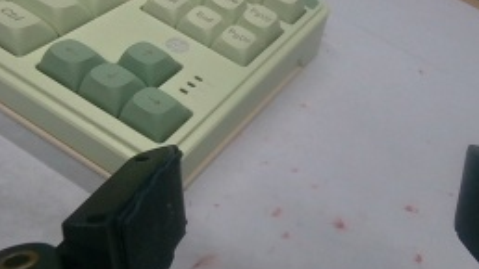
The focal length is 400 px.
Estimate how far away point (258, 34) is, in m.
0.186
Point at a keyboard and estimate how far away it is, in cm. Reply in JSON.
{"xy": [132, 39], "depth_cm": 16.9}
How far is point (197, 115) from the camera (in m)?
0.153
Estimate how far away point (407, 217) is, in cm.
18.3
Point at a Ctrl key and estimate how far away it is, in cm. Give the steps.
Position in the image: (10, 25)
Edge pixels: (3, 48), (26, 11)
Size in the image = √((26 − 3)² + (48 − 11)²) = 44 px
True size ≈ 1.6 cm
Depth = focal length × true size / size in the image = 400 × 1.6 / 44 = 14.5 cm
